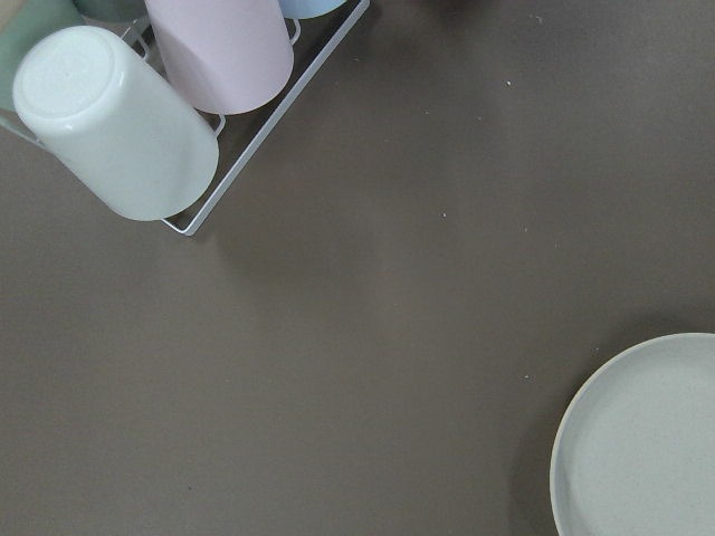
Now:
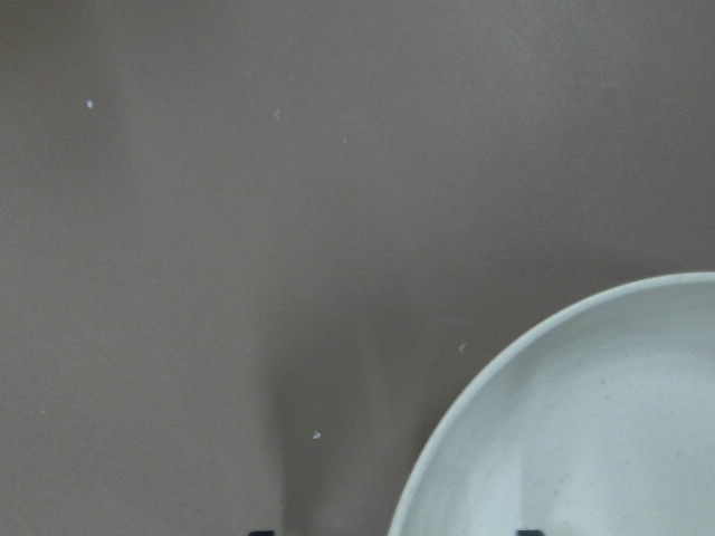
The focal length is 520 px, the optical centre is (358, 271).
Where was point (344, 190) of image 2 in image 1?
[552, 268]
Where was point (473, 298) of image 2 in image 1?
[605, 327]
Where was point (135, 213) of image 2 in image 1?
[458, 266]
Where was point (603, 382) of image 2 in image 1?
[662, 376]
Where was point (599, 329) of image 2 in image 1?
[664, 351]
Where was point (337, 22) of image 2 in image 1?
[559, 188]
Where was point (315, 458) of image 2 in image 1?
[523, 385]
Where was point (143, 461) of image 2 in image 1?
[450, 373]
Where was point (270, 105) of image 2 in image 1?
[523, 224]
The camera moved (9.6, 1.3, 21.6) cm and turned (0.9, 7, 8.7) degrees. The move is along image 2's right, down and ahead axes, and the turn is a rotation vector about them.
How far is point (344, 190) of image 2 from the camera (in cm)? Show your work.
Same point in image 1: (552, 268)
Lens distortion: small
With the camera's turn undone = (552, 268) rotated by (-0.9, -7, -8.7) degrees = (481, 253)
Disparity in x = 481 − 344 = 137 px
Pixels from centre = 481 − 358 = 123 px
Depth = (focal length × move right − pixels from centre × move ahead) ÷ disparity = (520 × 9.6 − 123 × 21.6) ÷ 137 = (4992 − 2656.8) ÷ 137 = 2335.2 ÷ 137 = 17.0 cm
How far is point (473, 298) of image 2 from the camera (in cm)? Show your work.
Same point in image 1: (605, 327)
Lens distortion: small
With the camera's turn undone = (605, 327) rotated by (-0.9, -7, -8.7) degrees = (537, 301)
Disparity in x = 537 − 473 = 64 px
Pixels from centre = 537 − 358 = 179 px
Depth = (focal length × move right − pixels from centre × move ahead) ÷ disparity = (520 × 9.6 − 179 × 21.6) ÷ 64 = (4992 − 3866.4) ÷ 64 = 1125.6 ÷ 64 = 17.6 cm
